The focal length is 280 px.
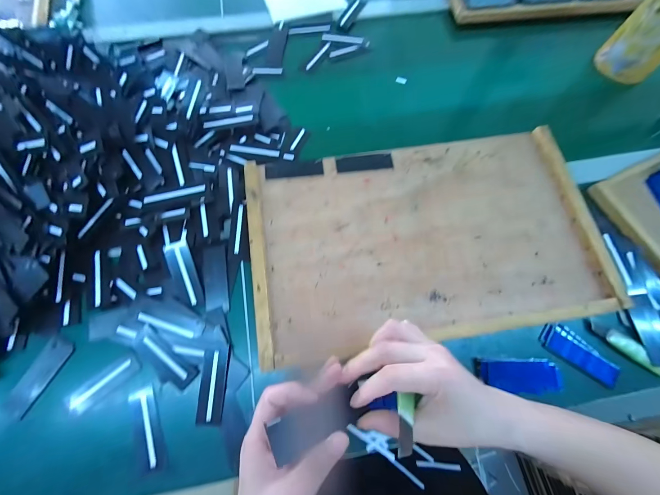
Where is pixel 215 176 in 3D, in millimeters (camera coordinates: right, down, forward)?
(-173, -107, 427)

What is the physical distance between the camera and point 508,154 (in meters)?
0.468

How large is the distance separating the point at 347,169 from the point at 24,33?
1.640 ft

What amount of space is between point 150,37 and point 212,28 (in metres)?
0.115

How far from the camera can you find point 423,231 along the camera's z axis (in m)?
0.424

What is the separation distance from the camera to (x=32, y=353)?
14.37 inches

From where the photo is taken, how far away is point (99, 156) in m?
0.377

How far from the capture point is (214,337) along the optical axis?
1.194ft

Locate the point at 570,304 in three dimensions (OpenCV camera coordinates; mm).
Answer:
(326, 78, 386)

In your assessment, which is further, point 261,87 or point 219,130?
point 261,87

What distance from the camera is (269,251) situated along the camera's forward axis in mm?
411

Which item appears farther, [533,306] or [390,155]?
[390,155]

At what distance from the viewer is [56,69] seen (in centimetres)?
40.9

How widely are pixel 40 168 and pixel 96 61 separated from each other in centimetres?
17.8

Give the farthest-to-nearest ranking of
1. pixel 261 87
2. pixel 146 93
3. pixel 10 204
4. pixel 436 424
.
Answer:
pixel 261 87, pixel 146 93, pixel 10 204, pixel 436 424

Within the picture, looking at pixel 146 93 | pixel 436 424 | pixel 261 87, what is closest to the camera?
pixel 436 424

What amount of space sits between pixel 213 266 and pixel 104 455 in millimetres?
249

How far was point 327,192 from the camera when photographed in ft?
1.453

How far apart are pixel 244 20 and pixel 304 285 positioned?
557mm

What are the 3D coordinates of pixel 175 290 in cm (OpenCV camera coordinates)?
(-20.9, 5.8, 38.3)

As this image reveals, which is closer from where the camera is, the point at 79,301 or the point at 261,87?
the point at 79,301

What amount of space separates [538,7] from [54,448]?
1060mm

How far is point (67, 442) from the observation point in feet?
1.120
